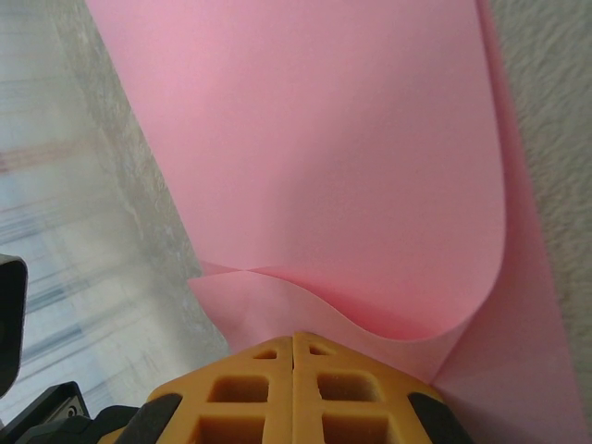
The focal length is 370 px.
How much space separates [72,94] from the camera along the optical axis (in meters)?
0.163

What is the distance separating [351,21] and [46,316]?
2.238ft

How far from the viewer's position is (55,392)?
0.144 metres

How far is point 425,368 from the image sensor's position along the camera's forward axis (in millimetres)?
66

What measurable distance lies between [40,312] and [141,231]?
54.7 centimetres

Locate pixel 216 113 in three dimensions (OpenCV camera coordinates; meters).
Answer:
(-0.019, -0.026, 0.088)

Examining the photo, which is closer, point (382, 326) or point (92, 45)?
point (382, 326)

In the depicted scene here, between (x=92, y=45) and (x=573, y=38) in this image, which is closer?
(x=573, y=38)

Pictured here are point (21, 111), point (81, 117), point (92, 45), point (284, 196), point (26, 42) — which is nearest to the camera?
point (284, 196)

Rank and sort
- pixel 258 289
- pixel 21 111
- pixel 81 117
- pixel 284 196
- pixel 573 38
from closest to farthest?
pixel 573 38, pixel 284 196, pixel 258 289, pixel 81 117, pixel 21 111

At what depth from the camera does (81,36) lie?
130mm

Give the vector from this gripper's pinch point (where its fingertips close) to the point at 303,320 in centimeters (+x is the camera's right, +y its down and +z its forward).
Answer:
(0.2, -0.9, -0.5)

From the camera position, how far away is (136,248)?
0.569 feet

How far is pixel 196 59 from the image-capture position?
0.284 ft

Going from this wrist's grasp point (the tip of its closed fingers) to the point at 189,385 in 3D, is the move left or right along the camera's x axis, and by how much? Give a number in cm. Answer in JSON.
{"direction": "left", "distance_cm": 2.0}

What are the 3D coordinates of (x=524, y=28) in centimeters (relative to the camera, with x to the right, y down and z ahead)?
(2.4, -2.0, 3.8)

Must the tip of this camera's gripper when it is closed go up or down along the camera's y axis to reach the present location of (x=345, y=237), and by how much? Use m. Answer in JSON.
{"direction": "up", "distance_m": 0.031}

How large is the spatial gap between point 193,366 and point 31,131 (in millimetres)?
225

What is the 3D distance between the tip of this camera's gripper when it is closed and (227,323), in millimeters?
37

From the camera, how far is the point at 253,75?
0.243 feet

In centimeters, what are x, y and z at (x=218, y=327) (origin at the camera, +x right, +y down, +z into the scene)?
(-2.7, 3.8, 12.9)

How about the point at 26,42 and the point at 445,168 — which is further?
the point at 26,42

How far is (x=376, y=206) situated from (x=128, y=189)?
0.404 feet

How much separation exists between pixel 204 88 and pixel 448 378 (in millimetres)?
81

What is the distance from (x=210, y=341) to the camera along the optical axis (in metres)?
0.143

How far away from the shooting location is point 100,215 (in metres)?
0.204

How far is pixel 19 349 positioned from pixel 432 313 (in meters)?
0.125
